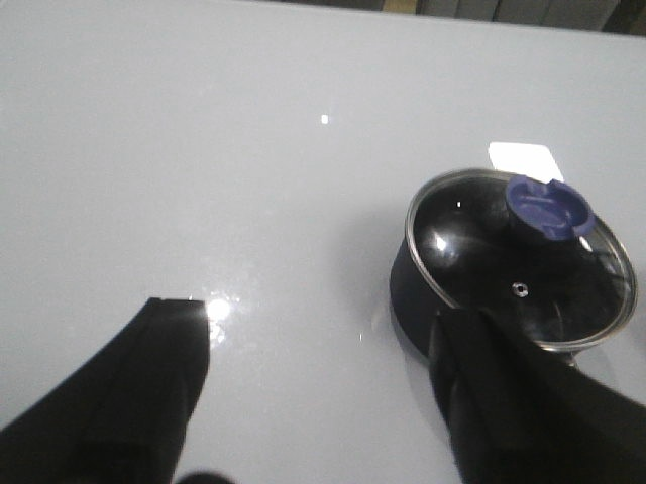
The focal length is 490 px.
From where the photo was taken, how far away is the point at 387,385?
0.385 m

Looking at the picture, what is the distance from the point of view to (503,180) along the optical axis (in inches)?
16.58

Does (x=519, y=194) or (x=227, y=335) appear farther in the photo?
(x=227, y=335)

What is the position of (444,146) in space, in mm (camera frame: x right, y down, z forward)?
(142, -86, 584)

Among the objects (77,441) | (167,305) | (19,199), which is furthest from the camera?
(19,199)

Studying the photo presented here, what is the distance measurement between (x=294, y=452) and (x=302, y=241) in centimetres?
18.4

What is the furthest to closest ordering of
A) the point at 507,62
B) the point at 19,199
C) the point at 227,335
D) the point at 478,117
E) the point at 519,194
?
the point at 507,62 → the point at 478,117 → the point at 19,199 → the point at 227,335 → the point at 519,194

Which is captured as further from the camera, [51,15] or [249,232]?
[51,15]

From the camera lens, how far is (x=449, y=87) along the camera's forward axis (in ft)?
2.199

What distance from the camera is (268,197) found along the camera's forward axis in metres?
0.496

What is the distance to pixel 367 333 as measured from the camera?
411 mm

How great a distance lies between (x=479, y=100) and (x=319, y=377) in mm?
445

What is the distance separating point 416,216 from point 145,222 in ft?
0.806

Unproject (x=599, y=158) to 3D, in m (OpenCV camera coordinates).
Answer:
(0.335, -0.074, 0.608)

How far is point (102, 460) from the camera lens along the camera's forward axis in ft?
0.231

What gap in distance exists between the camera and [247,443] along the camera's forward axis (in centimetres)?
34.5

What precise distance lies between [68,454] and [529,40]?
86.6 cm

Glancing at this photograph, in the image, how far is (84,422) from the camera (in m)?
0.071

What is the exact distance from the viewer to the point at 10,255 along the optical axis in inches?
16.30

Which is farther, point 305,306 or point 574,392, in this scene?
point 305,306

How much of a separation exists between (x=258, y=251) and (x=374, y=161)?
179 mm

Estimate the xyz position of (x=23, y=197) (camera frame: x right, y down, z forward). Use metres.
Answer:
(-0.274, -0.020, 0.455)

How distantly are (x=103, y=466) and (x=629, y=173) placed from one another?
0.664 metres
